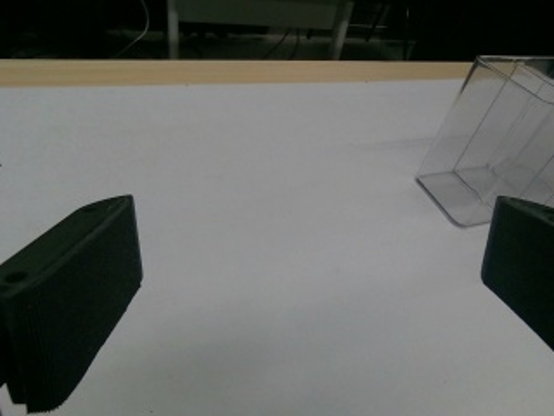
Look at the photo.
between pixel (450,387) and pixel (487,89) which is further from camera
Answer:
Pixel (487,89)
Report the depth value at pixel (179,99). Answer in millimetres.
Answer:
About 338 mm
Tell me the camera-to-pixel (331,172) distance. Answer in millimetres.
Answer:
About 296 mm
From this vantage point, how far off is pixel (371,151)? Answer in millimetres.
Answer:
About 324 mm
